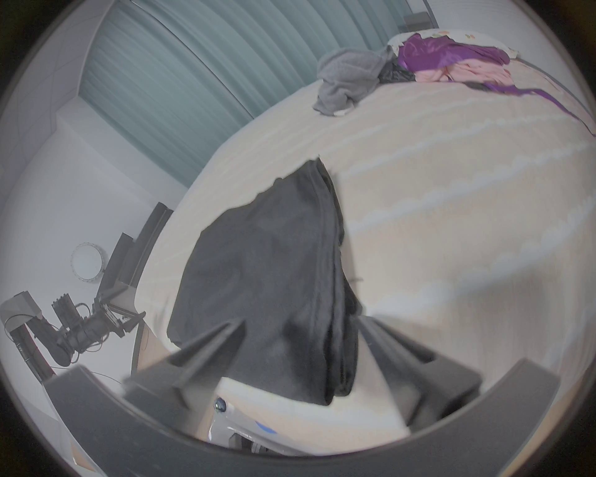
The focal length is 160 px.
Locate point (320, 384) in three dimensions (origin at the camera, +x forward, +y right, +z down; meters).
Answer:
(0.086, 0.015, 0.099)

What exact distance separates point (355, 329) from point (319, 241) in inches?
3.05

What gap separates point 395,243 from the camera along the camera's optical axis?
0.112m

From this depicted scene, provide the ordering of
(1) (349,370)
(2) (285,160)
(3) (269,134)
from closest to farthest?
(1) (349,370)
(2) (285,160)
(3) (269,134)

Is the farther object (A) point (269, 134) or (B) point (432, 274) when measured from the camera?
(A) point (269, 134)

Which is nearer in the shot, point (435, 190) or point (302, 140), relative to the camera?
point (435, 190)

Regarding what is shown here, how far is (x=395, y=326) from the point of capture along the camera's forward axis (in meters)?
0.086

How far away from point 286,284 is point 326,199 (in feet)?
0.297

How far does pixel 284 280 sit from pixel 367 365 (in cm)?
9.6

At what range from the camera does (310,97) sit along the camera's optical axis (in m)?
0.522

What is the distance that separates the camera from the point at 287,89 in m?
1.066

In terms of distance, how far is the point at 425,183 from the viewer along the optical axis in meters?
0.118

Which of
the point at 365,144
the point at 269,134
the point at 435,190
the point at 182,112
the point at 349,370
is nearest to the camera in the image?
the point at 349,370

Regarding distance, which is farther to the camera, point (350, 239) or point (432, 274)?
point (350, 239)

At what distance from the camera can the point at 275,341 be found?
0.125 metres

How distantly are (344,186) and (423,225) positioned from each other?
3.73 inches

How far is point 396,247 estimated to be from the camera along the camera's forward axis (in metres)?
0.111

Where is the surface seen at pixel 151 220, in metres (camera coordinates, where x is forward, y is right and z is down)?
(1.722, -2.001, -0.251)

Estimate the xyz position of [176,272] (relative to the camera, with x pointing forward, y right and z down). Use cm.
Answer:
(33.5, -29.9, 8.2)

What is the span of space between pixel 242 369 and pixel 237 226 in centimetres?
18.7

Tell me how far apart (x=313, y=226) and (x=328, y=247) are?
32mm

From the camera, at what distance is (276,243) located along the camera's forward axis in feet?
0.563

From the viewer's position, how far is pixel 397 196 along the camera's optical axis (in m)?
0.130
